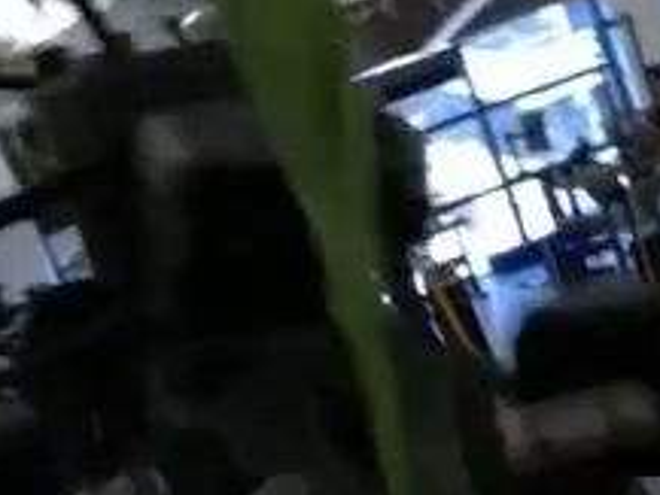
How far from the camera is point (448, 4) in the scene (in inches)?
240.77

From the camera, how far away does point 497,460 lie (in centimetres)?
20.2

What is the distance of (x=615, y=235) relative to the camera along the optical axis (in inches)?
217.68

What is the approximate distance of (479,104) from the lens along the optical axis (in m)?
5.888

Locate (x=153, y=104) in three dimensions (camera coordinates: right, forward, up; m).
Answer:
(-0.046, 0.267, 0.037)

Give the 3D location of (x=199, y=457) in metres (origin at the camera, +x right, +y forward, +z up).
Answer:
(-0.025, 0.190, -0.041)

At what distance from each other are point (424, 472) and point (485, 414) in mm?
31

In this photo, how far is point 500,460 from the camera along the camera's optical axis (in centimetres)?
20.4

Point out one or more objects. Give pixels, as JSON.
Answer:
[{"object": "green stem", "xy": [311, 159]}]

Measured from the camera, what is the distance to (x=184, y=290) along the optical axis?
222mm

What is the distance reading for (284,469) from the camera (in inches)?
7.19

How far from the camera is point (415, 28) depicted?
6.161 metres
